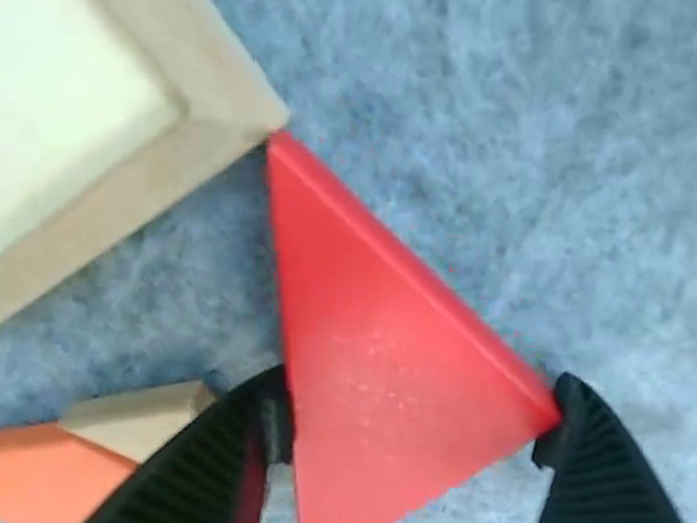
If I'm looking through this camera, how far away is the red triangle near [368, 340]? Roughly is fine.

102 millimetres.

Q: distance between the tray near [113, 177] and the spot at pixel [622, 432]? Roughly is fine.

92 millimetres.

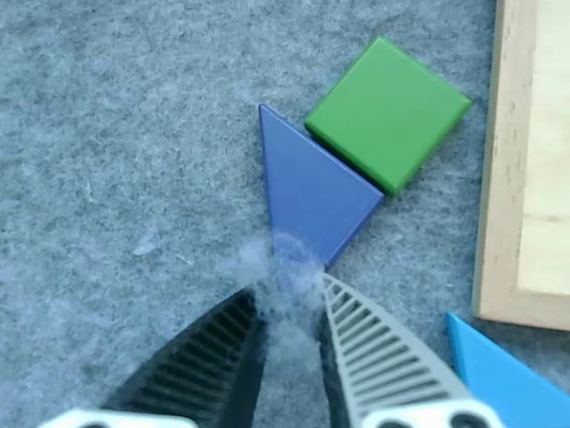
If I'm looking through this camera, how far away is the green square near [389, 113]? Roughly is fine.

129 millimetres.

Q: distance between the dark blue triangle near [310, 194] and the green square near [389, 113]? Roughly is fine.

32 millimetres.

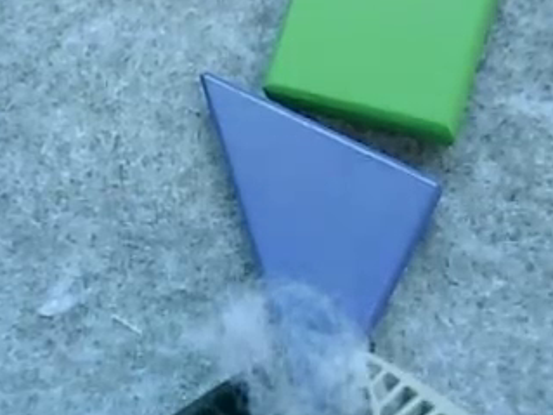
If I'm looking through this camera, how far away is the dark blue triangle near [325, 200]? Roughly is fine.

131 millimetres.

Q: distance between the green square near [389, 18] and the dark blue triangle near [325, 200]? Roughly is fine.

33 millimetres.

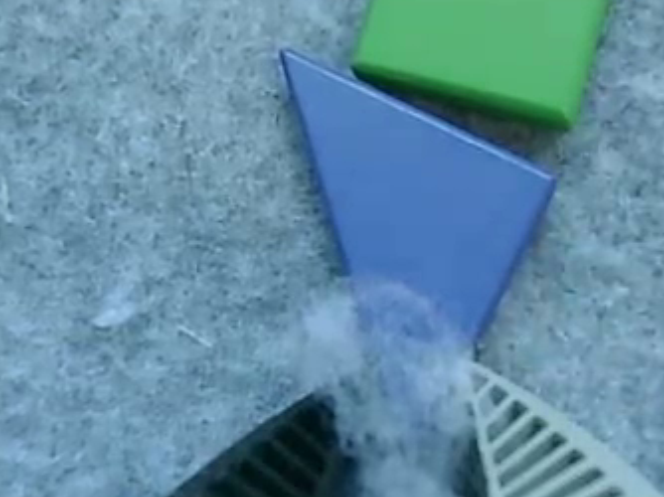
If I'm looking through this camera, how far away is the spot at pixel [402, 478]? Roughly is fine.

114 millimetres.

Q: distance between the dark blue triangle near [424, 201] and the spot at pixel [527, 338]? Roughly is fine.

26 millimetres.

